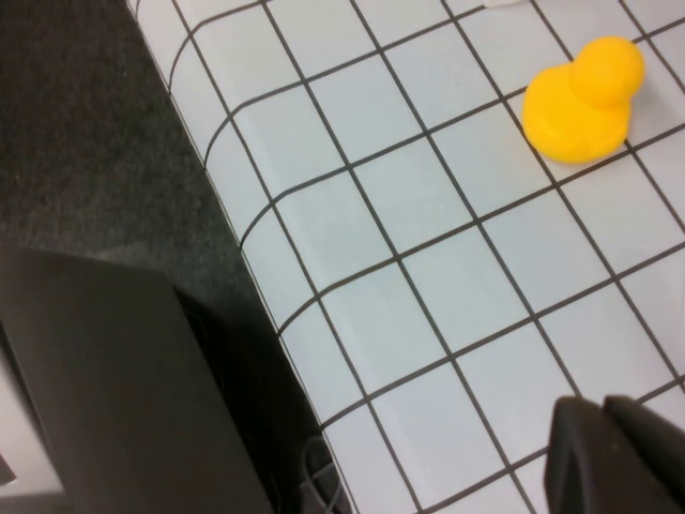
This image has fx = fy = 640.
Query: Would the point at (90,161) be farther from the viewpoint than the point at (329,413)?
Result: Yes
